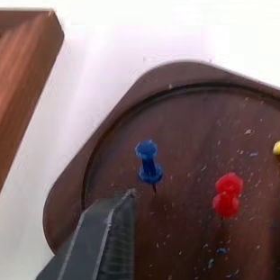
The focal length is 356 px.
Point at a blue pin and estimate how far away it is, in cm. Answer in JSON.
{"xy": [146, 161], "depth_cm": 10.2}
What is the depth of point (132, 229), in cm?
10.6
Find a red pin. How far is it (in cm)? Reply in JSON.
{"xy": [227, 195], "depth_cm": 10.7}
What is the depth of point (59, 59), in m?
0.163
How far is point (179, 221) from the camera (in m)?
0.114
